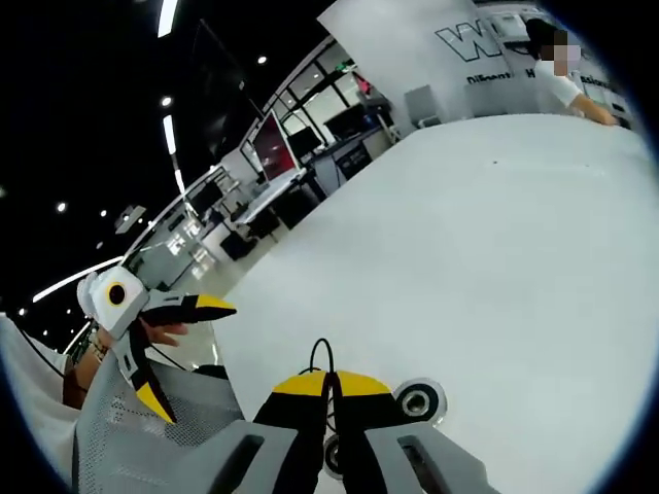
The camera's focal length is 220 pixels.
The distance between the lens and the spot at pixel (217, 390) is 25 cm.
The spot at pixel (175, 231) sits 430 cm from the camera.
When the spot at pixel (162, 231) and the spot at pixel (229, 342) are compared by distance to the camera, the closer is the spot at pixel (229, 342).
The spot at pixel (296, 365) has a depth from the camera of 23 cm.
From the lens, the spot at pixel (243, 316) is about 38 cm away.
